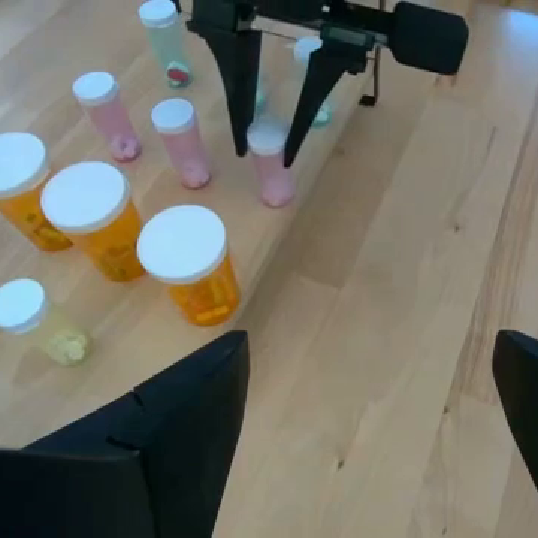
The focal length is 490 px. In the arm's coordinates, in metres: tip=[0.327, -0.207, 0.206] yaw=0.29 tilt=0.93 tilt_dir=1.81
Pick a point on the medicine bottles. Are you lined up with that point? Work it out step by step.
Medicine bottles: at (189, 262)
Where the gripper would land, going straight down: (320, 499)
Gap right in the picture ≈ -0.072 m
Gap up in the picture ≈ 0.094 m
Picture right, in the arm's axes = (cos(yaw), sin(yaw)) = (cos(0.29), sin(0.29)) = (0.958, 0.286)
Picture up, in the arm's axes = (-sin(yaw), cos(yaw)) = (-0.286, 0.958)
Move = gap right * picture right + gap up * picture up = -0.072 * (0.958, 0.286) + 0.094 * (-0.286, 0.958) = (-0.096, 0.069) m
Target = tip + move = (0.327, -0.207) + (-0.096, 0.069) = (0.231, -0.138) m
Distance to move = sqrt((-0.096)^2 + 0.069^2) = 0.118 m
Lined up (within 0.02 m)? 0.118 >= 0.02, so no
